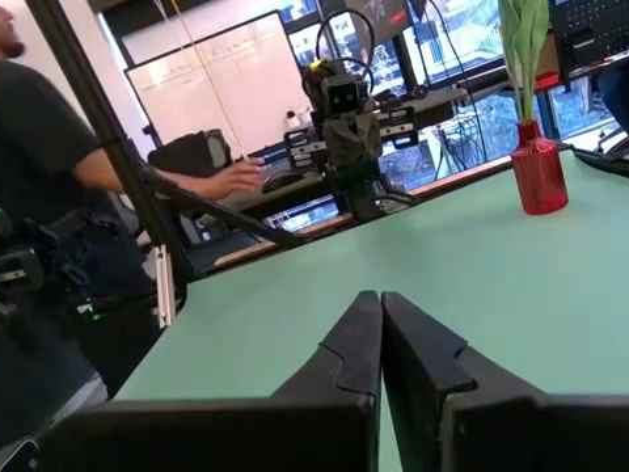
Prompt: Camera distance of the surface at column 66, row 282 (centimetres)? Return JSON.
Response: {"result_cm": 85}

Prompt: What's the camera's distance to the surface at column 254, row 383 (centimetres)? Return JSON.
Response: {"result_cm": 45}

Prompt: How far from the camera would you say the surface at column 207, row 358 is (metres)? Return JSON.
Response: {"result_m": 0.55}

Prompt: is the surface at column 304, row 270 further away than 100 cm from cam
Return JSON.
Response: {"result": false}

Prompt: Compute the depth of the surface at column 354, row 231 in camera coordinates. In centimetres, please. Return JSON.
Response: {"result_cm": 79}

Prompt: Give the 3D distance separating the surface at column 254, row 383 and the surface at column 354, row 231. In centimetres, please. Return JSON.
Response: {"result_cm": 40}

